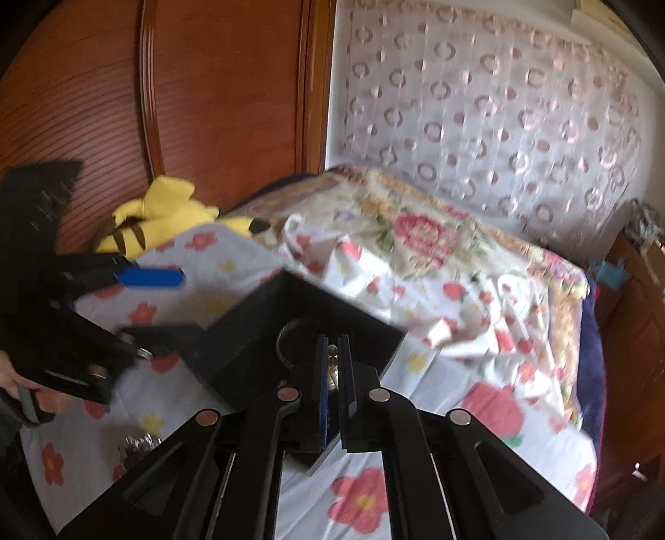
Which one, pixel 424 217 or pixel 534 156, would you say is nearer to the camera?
pixel 424 217

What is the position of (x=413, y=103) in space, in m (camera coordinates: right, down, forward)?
(0.579, -1.203, 1.512)

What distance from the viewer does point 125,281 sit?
0.157 m

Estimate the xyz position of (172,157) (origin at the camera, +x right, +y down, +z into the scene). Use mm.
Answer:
(-522, -375, 674)

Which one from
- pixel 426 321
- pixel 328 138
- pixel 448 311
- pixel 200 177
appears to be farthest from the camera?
pixel 328 138

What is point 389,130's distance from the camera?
5.724 ft

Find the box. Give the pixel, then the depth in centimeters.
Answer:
(258, 333), 23.9 centimeters

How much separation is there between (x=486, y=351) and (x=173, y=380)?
58.9cm

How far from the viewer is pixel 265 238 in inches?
28.47

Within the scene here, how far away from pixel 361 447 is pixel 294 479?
0.445 feet

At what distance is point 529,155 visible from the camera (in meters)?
1.214

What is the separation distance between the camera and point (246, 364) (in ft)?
0.723

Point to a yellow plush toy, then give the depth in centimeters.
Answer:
[162,219], 56.6 centimeters

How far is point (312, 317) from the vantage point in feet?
0.798

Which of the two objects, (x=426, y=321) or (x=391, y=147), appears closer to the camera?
(x=426, y=321)

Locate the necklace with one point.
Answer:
[333, 366]

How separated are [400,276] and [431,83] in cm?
153.5

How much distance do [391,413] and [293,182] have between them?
3.842 feet

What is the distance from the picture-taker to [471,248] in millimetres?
880

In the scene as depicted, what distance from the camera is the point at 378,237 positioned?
870 millimetres
